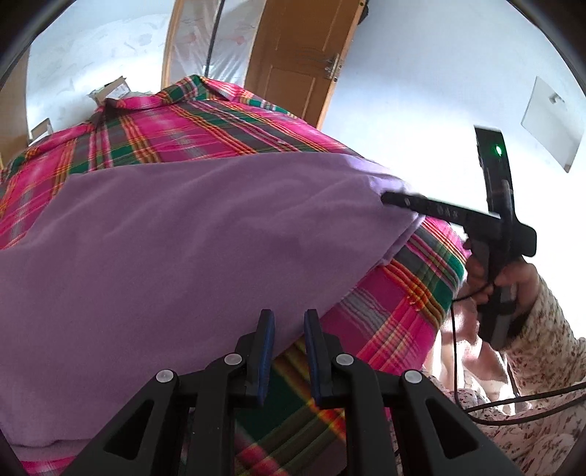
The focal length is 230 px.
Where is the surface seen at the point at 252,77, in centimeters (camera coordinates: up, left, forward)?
(154.1, 32.4, 144.5)

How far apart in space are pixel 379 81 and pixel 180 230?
1.50 m

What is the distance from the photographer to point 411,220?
0.25 meters

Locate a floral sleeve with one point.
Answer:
(549,344)

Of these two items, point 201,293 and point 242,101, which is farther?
point 242,101

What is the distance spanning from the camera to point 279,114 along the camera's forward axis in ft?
1.61

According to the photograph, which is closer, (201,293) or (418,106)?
(201,293)

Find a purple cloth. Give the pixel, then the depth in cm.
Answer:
(183, 249), 14.1 cm

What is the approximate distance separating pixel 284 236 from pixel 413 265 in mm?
142

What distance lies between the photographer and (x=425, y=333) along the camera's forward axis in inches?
6.21

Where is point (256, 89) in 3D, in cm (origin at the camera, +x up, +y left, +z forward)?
(139.1, 27.8, 147.4)

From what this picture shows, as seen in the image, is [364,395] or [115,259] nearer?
[364,395]

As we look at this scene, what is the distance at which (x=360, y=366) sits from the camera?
7.2 cm

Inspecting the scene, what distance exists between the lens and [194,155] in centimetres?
25.6

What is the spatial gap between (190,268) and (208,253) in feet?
0.06

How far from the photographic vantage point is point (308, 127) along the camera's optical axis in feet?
1.49

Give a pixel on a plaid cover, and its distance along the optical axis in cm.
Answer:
(227,128), 34.6 cm

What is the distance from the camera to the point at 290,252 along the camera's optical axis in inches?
6.45

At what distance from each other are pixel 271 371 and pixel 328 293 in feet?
0.22

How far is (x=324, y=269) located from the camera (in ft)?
0.54
